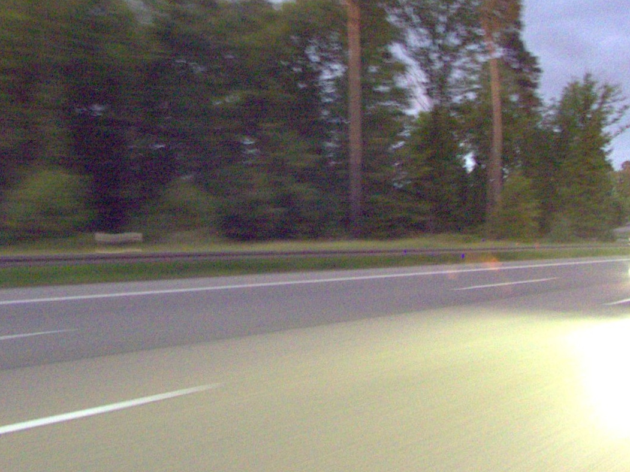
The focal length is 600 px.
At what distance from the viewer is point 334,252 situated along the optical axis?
78.8 ft

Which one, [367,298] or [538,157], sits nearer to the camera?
[367,298]

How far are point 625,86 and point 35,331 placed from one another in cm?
8800

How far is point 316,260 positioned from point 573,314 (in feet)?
43.7

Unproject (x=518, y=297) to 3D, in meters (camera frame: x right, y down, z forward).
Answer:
(4.54, 1.35, 14.21)

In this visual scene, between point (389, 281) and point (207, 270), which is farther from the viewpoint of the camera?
point (207, 270)

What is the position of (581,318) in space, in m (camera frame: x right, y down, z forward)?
(4.55, 1.38, 11.03)

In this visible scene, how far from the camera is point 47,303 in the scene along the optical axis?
11.2 meters

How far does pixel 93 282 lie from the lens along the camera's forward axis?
15.9m

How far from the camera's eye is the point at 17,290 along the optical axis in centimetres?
1351

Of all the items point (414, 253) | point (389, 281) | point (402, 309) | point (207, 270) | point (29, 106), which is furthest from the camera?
point (29, 106)

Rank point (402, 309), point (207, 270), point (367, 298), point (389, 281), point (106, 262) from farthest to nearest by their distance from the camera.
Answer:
1. point (207, 270)
2. point (389, 281)
3. point (106, 262)
4. point (367, 298)
5. point (402, 309)

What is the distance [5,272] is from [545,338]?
13.2 metres

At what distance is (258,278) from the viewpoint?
18.6m

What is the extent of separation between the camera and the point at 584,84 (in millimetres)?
84770

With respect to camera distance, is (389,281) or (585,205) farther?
(585,205)

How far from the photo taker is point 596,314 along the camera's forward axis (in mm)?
11852

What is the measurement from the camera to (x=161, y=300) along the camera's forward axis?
12139 millimetres

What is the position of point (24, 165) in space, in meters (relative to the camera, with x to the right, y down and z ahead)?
(-16.00, -3.77, 31.01)

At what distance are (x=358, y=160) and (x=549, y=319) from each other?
43.0 metres

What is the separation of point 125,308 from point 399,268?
49.5 feet

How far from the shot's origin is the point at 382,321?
1003 cm

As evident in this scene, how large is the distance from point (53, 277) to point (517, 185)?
4801 centimetres
